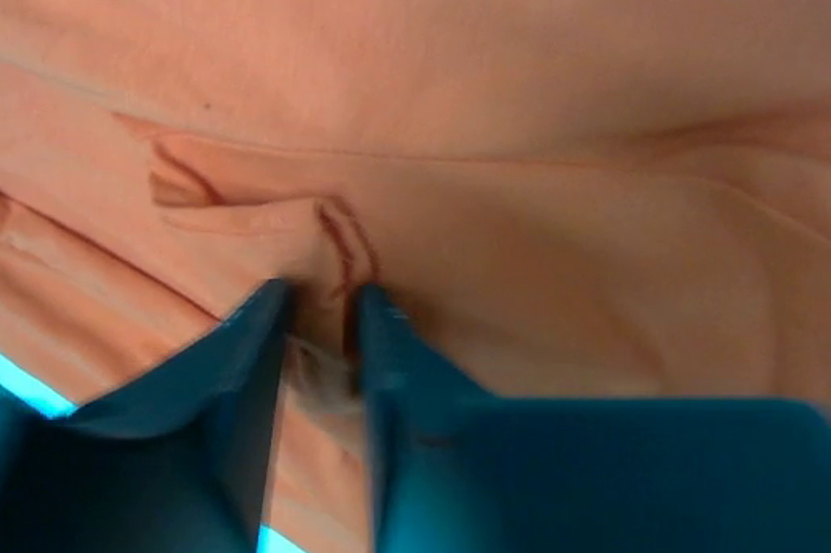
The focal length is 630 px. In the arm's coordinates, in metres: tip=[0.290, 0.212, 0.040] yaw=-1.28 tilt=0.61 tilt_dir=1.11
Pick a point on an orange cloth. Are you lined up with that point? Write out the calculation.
Orange cloth: at (535, 85)
Going straight down, the gripper lands at: (352, 270)
Gap right in the image ≈ 0.038 m
Gap up in the image ≈ 0.051 m
Image right, in the arm's axes = (cos(yaw), sin(yaw)) = (cos(-1.28), sin(-1.28)) = (0.287, -0.958)
Image up, in the arm's axes = (-sin(yaw), cos(yaw)) = (0.958, 0.287)
Move = gap right × image right + gap up × image up = 0.038 × (0.287, -0.958) + 0.051 × (0.958, 0.287) = (0.060, -0.022) m
Goal = tip + move = (0.290, 0.212) + (0.060, -0.022) = (0.350, 0.190) m
Distance to move = √(0.060² + (-0.022)²) = 0.064 m
Lined up (within 0.02 m)? 0.064 ≥ 0.02, so no
